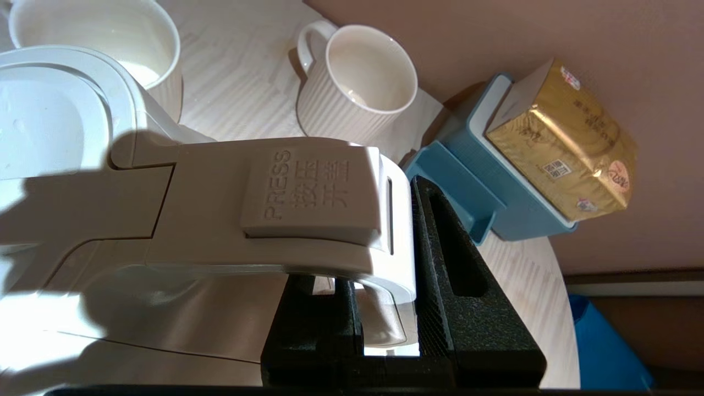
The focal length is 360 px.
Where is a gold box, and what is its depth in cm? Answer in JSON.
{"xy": [553, 131], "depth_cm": 32.0}
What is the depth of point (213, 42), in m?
0.369
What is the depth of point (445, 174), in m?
0.409
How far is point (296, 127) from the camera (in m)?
0.377
